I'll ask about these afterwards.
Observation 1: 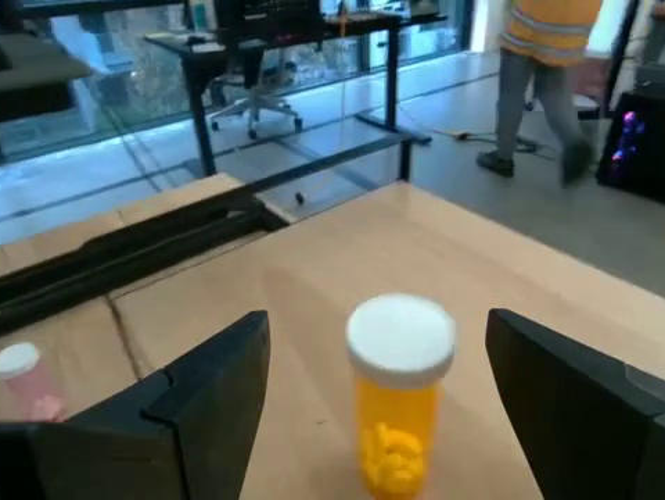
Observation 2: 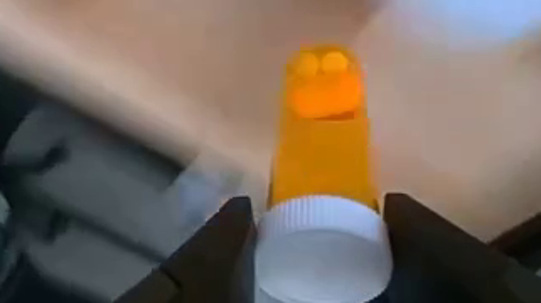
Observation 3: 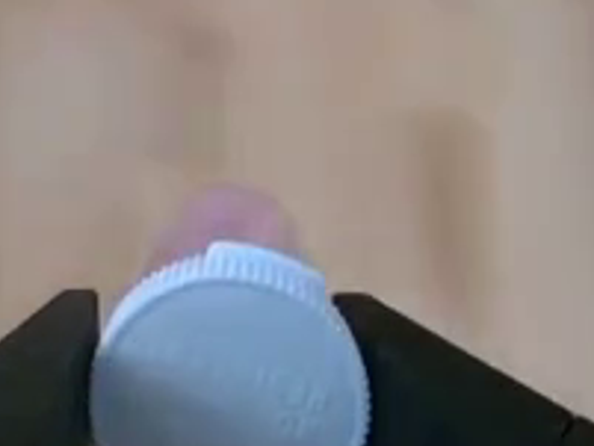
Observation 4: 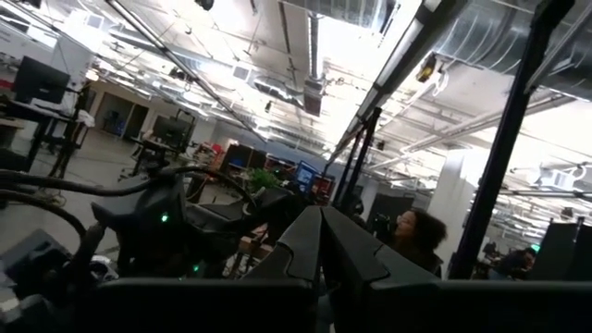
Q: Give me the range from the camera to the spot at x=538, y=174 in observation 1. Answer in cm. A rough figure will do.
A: 249 centimetres
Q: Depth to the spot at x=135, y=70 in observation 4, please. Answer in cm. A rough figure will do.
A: 537 centimetres
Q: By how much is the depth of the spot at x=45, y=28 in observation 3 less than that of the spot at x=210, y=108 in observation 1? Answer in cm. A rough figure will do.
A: 295 centimetres
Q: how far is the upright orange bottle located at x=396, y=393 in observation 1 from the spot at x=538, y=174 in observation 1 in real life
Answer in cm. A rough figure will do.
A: 268 centimetres
